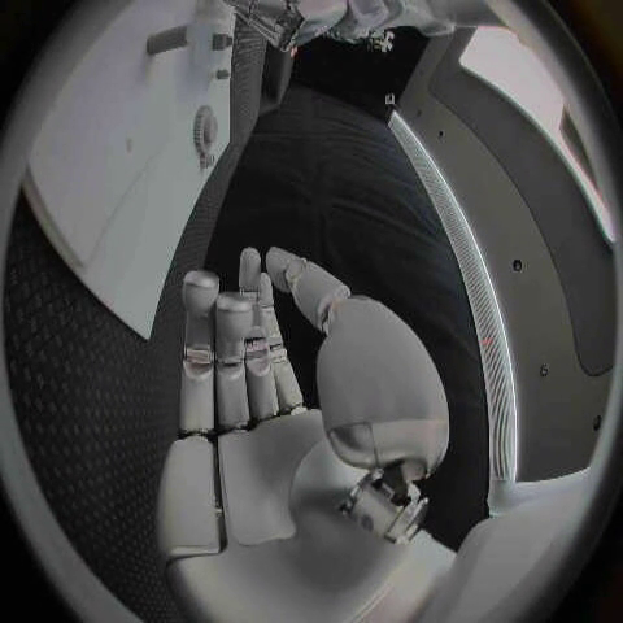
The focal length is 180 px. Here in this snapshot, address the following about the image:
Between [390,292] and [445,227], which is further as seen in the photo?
[445,227]

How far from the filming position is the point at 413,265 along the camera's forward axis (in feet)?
3.58

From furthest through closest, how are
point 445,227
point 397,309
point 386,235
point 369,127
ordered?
1. point 369,127
2. point 445,227
3. point 386,235
4. point 397,309

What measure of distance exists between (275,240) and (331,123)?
5.569 feet

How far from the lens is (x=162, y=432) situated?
0.18 meters

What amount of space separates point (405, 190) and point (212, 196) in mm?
1869

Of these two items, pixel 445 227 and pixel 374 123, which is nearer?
pixel 445 227

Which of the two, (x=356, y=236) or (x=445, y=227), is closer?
(x=356, y=236)

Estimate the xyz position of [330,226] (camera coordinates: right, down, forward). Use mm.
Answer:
(139, -396, 979)

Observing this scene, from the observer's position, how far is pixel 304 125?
1.40m

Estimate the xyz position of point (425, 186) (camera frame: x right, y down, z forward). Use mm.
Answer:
(1512, -1271, 1715)

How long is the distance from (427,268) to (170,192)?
1.48 meters

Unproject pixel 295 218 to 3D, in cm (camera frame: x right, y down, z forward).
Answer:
(-6.4, -41.3, 93.0)

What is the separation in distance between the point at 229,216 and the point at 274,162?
0.52m

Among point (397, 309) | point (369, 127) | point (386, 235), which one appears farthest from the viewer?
point (369, 127)

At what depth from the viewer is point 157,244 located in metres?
0.16

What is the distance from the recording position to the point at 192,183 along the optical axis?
20.8cm

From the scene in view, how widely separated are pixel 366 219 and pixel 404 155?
1.86 metres

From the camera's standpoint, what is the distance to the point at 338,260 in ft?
3.00

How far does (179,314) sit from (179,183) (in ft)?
0.54

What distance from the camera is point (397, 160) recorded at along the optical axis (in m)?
1.74

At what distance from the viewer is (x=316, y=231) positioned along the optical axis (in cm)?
93.8

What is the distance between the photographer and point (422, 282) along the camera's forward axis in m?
1.06
